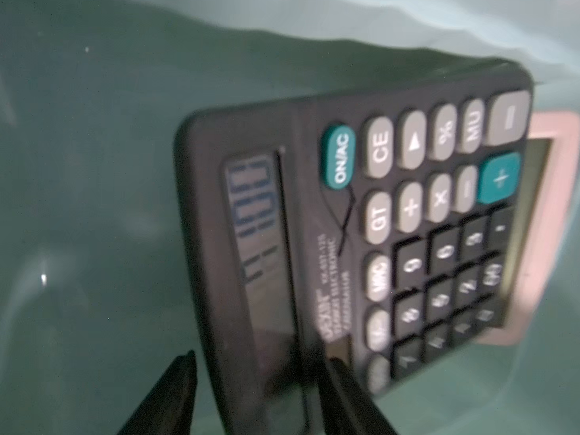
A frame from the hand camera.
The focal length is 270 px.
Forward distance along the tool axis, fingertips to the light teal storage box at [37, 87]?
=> 2.7 cm.
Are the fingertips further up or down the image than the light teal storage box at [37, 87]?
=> In the image, the fingertips appear further down.
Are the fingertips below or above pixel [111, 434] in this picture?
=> In the picture, the fingertips are above pixel [111, 434].
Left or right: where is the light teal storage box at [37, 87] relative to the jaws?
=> Left, as far as I can tell.
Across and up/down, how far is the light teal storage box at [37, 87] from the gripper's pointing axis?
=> Shift 6.6 cm left and 8.5 cm up.
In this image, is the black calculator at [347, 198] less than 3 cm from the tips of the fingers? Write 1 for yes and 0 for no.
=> 0
